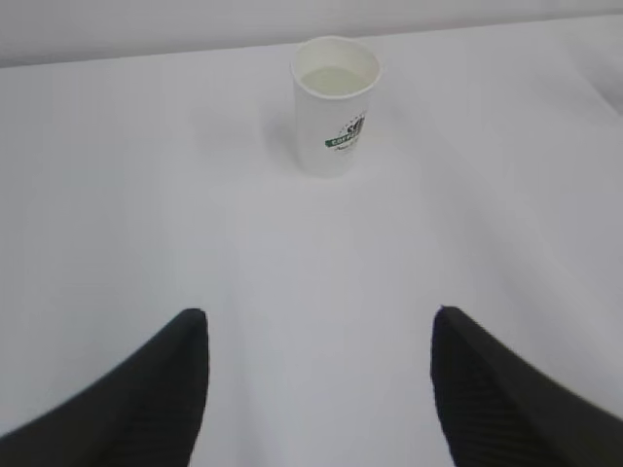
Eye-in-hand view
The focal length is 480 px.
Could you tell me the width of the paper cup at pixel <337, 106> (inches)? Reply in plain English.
To grasp the paper cup at pixel <337, 106>, the gripper must open about 2.8 inches.
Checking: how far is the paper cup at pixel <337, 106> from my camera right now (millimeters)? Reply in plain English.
Seen from the camera, the paper cup at pixel <337, 106> lies at a depth of 409 millimeters.
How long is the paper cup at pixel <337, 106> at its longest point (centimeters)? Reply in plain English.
From one end to the other, the paper cup at pixel <337, 106> is roughly 12.9 centimeters.
